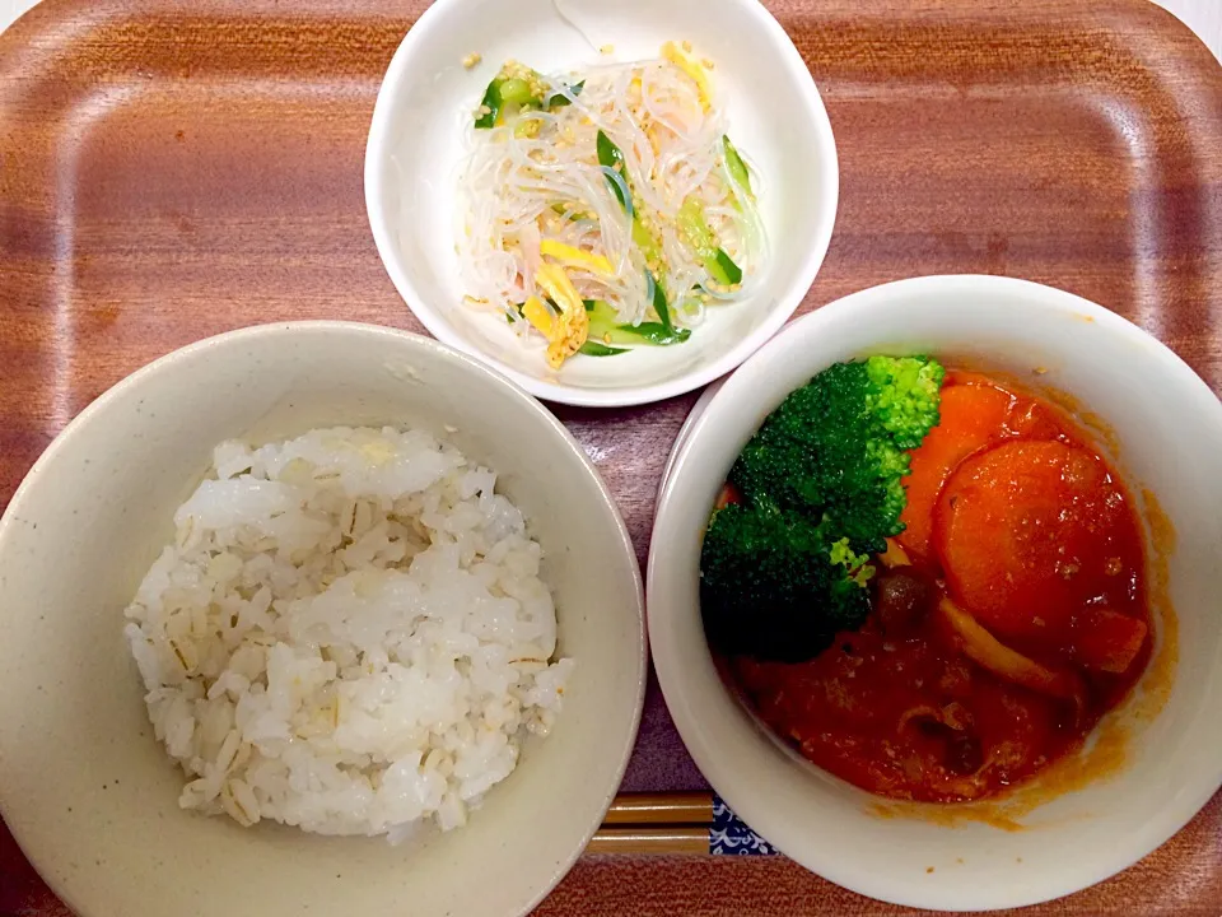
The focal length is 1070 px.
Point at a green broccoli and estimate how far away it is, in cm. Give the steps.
Position in the image: (815, 507)
Edges: (736, 652), (899, 357)
Span in the image = sqrt((899 - 736)^2 + (652 - 357)^2) = 337 px
Actual span: about 6.4 cm
Distance = focal length * actual span / span in the image = 1070 * 6.4 / 337 = 20.3 cm
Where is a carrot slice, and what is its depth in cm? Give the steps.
Position in the image: (1024, 535)
Edges: (1001, 632), (1044, 441)
Span in the image = sqrt((1044 - 1001)^2 + (632 - 441)^2) = 196 px
Actual span: about 3.9 cm
Distance = focal length * actual span / span in the image = 1070 * 3.9 / 196 = 21.3 cm
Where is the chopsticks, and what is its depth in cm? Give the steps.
Position in the image: (656, 824)
Edges: (595, 834), (712, 818)
Span in the image = sqrt((712 - 595)^2 + (834 - 818)^2) = 118 px
Actual span: about 2.4 cm
Distance = focal length * actual span / span in the image = 1070 * 2.4 / 118 = 21.8 cm
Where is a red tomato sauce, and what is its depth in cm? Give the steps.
Position in the image: (1010, 597)
Edges: (868, 789), (1086, 437)
Span in the image = sqrt((1086 - 868)^2 + (789 - 437)^2) = 414 px
Actual span: about 8.2 cm
Distance = focal length * actual span / span in the image = 1070 * 8.2 / 414 = 21.2 cm
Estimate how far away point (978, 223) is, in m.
0.239
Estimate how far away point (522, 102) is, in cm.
24.6
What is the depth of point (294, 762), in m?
0.198
